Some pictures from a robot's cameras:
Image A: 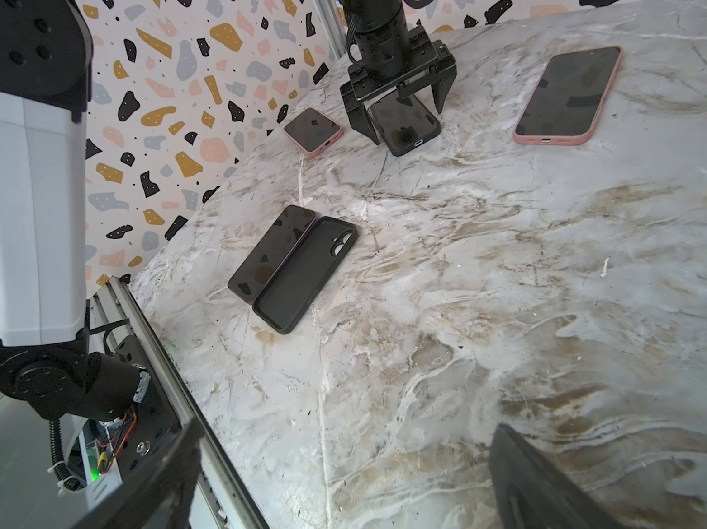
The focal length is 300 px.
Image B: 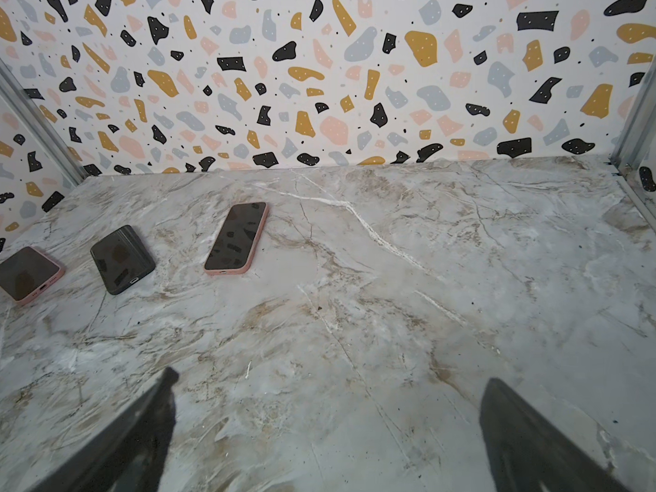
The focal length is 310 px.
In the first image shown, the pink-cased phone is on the right.
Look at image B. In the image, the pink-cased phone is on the left.
